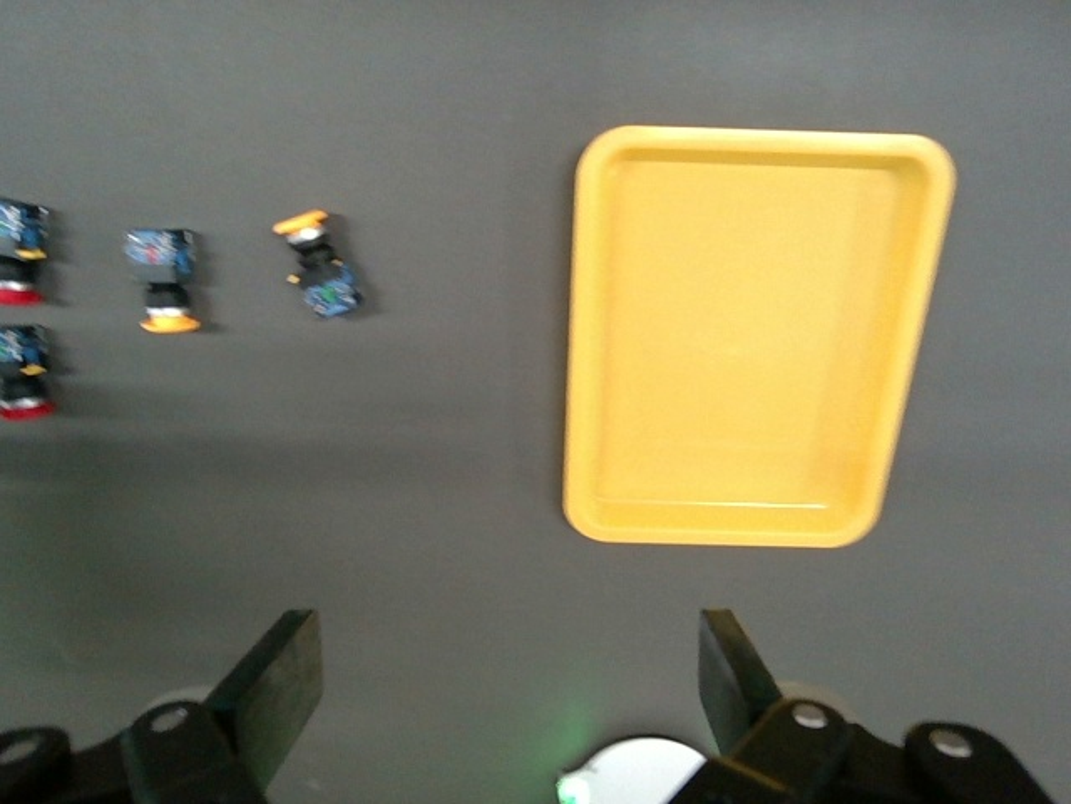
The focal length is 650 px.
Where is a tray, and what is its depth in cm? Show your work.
Pixel: (753, 335)
Opposite edges: (750, 544), (767, 131)
Span in the image = sqrt((767 - 750)^2 + (544 - 131)^2) = 413 px
True span: about 33.3 cm
Depth = focal length * true span / span in the image = 650 * 33.3 / 413 = 52.4 cm
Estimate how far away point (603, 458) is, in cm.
56.4
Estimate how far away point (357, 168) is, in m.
0.488
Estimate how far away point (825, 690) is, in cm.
64.8
